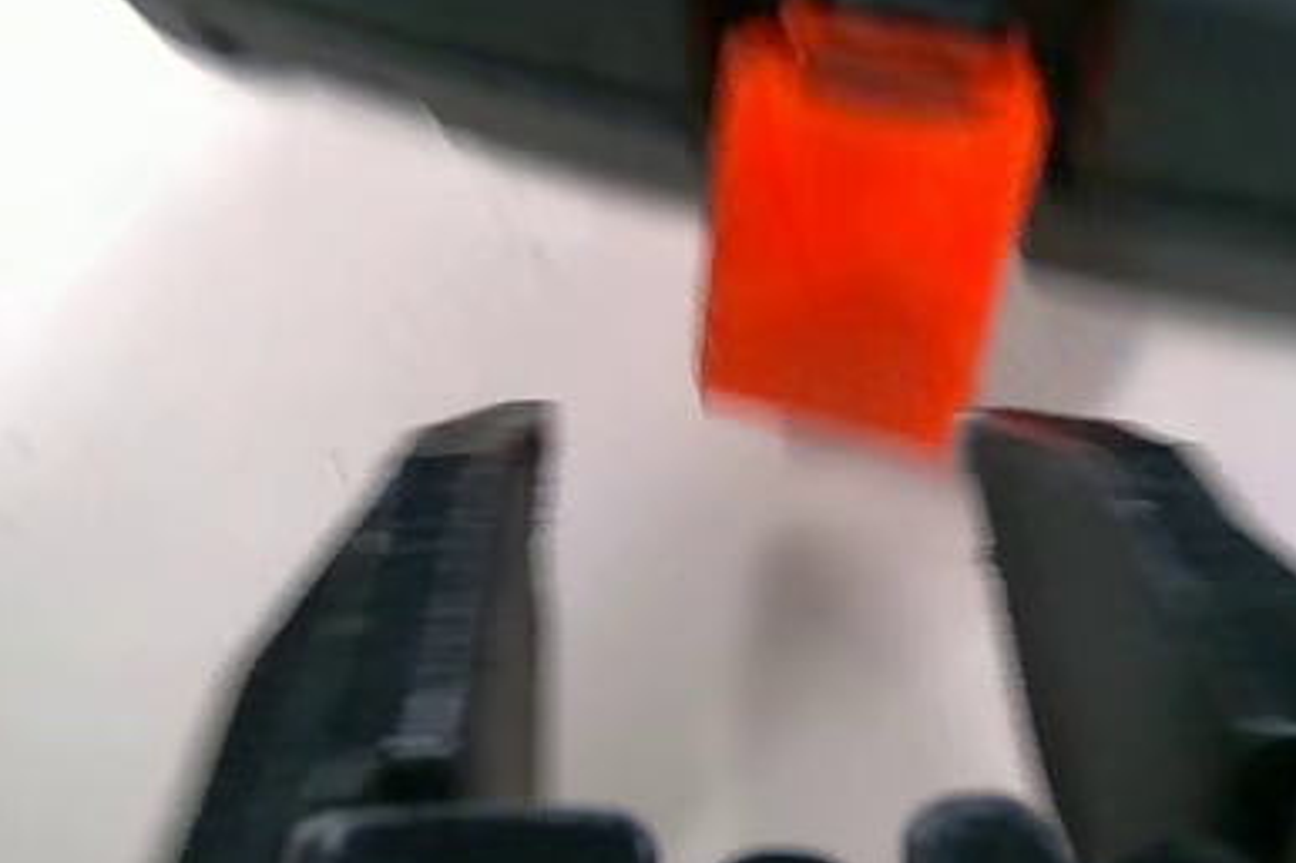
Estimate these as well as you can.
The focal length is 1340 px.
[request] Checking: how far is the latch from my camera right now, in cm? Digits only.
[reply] 11.3
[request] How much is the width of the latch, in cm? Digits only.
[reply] 2.7
